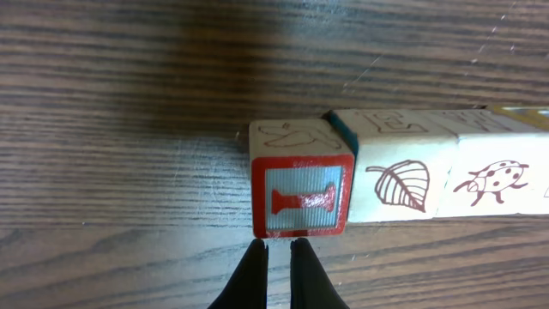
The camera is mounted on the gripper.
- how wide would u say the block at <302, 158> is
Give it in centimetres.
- about 2.9 centimetres
